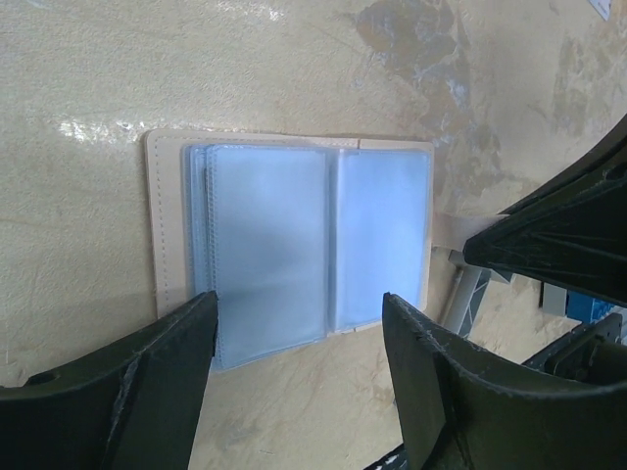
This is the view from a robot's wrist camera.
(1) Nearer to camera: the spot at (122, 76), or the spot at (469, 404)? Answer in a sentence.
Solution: The spot at (469, 404) is nearer.
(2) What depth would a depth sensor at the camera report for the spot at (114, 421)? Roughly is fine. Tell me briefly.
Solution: Roughly 0.07m from the viewpoint.
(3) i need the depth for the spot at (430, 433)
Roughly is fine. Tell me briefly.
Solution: 0.09m or so.
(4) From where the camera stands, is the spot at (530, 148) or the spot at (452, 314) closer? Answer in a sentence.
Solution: The closer one is the spot at (452, 314).
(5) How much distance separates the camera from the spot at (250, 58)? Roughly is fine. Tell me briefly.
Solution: 0.16m.
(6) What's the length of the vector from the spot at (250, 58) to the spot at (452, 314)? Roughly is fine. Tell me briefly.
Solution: Straight line: 0.20m.
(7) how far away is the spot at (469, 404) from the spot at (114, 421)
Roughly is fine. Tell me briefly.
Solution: About 0.07m apart.
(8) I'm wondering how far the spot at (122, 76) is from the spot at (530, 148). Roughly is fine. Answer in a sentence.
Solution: They're about 0.30m apart.
